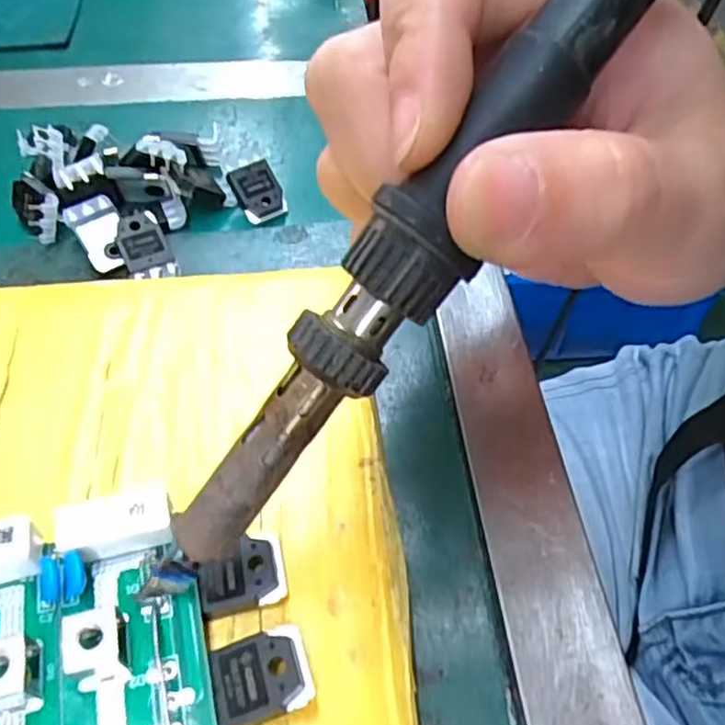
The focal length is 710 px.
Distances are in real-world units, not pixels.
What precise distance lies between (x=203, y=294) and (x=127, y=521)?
8.4 centimetres

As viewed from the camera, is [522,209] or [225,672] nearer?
[522,209]

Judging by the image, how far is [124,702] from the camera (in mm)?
131

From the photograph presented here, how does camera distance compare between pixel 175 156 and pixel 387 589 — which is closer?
pixel 387 589

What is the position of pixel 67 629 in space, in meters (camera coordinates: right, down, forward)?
(-0.055, 0.050, 0.130)

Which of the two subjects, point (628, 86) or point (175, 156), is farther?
point (175, 156)

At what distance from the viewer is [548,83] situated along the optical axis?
119mm

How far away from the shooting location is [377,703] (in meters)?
0.139

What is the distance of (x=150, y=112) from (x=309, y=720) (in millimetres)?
236

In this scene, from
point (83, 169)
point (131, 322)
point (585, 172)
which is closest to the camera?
point (585, 172)

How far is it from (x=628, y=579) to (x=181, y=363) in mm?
257

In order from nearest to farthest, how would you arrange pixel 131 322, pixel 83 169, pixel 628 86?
pixel 628 86 → pixel 131 322 → pixel 83 169

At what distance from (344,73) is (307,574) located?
0.103m

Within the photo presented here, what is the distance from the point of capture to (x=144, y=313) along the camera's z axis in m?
0.203

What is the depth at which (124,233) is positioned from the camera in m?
0.228

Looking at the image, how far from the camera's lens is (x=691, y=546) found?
31.5 centimetres

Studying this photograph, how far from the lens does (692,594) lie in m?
0.304

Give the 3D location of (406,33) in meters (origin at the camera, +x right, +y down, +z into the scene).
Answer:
(0.007, -0.056, 0.120)

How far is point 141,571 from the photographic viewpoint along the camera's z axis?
146mm

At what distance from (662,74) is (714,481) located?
239 millimetres

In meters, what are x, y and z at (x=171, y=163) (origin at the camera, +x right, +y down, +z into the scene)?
(-0.066, -0.068, 0.243)

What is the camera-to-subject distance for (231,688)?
0.135 meters

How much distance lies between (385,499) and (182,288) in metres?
0.093
